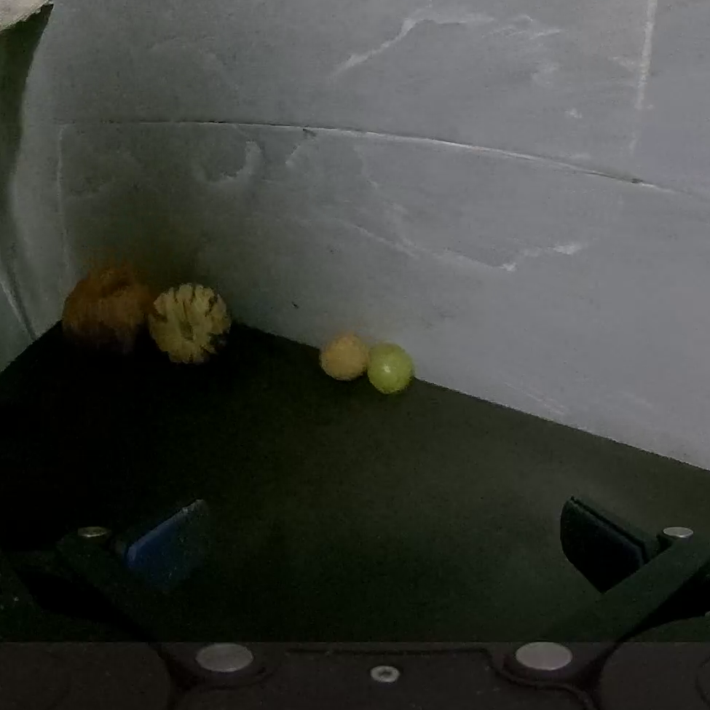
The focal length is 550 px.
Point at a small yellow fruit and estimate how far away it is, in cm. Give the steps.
Location: (344, 357)
Edge pixels: (319, 357), (368, 357)
Apparent span = 368 − 319 = 49 px
Actual span ≈ 2.8 cm
Depth = focal length × actual span ÷ apparent span = 550 × 2.8 ÷ 49 = 31.4 cm
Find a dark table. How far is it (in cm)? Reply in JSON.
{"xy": [451, 486], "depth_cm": 26.2}
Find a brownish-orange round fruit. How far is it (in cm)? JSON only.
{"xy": [102, 307], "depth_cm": 30.2}
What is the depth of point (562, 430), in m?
0.283
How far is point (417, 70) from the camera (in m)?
0.201
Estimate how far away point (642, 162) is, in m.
0.183
